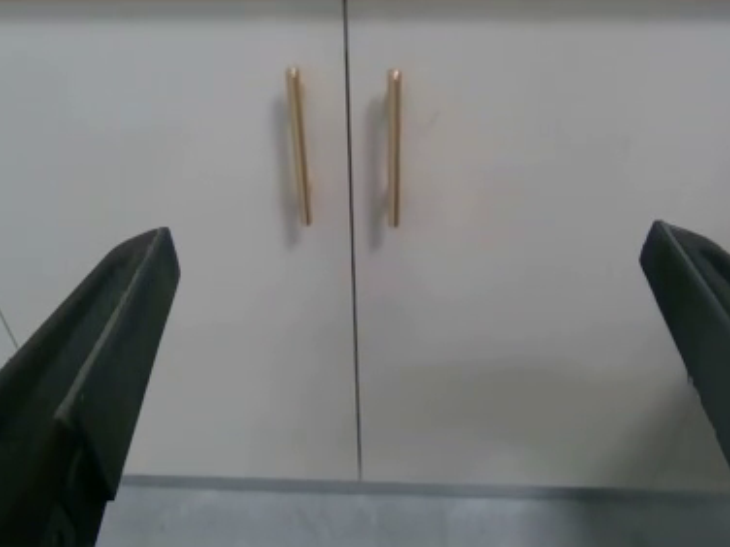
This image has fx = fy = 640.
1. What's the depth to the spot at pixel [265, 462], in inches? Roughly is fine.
About 33 inches from the camera.
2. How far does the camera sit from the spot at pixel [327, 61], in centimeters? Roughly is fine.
The depth is 50 centimeters.
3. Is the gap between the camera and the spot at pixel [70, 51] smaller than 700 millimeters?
Yes.
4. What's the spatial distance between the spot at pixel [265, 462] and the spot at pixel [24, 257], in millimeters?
Straight line: 399 millimeters.
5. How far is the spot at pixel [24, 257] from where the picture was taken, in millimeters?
It's about 638 millimeters away.
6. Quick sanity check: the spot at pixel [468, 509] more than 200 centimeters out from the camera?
No.
